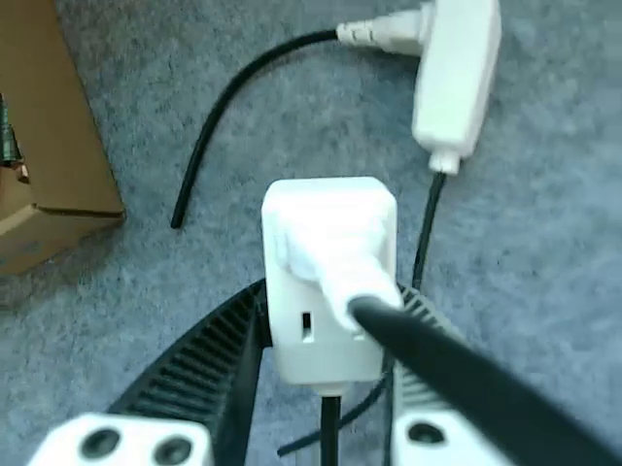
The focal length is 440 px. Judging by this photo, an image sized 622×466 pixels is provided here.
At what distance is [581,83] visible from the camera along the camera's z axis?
17.0 centimetres

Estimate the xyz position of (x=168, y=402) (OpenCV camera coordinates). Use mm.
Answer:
(-28, 32, 85)

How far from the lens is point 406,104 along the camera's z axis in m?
0.197

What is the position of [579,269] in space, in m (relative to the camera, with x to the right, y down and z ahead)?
(0.101, 0.013, 0.168)

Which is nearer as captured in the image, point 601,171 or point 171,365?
point 171,365

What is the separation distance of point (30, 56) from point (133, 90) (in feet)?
0.170

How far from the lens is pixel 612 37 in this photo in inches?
6.56

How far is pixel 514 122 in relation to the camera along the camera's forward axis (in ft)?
0.586

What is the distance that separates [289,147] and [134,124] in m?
0.100

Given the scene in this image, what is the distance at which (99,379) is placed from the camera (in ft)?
0.844

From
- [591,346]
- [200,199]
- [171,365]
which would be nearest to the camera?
[171,365]

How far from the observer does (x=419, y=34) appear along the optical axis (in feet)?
0.542

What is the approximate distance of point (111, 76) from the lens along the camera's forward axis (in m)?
0.262

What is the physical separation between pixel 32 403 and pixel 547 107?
0.329m

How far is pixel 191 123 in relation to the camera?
239 millimetres

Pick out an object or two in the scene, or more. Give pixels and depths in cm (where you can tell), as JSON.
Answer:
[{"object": "white outlet socket", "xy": [290, 349]}, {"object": "cardboard box", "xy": [44, 165], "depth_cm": 20.4}]

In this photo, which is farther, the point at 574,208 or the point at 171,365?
the point at 574,208

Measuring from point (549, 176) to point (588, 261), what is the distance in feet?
0.117
